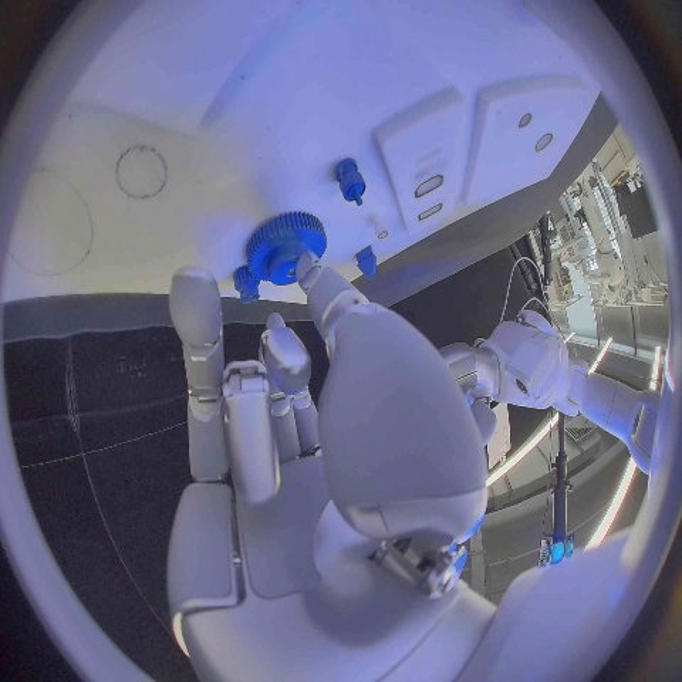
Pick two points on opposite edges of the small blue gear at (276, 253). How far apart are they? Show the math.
True size ≈ 5.6 cm
Edge pixels: (254, 275), (315, 218)
Size in pixels = √((315 − 254)² + (275 − 218)²) = 83 px
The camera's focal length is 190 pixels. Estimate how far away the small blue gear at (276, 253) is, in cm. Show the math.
Distance from the camera = focal length × true size / size in pixels = 190 × 5.6 / 83 = 12.8 cm
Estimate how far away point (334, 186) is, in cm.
10.5
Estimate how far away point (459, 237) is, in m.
0.26
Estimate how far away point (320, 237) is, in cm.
13.0
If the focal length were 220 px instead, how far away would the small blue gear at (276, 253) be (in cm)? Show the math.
Distance from the camera = focal length × true size / size in pixels = 220 × 5.6 / 83 = 14.8 cm
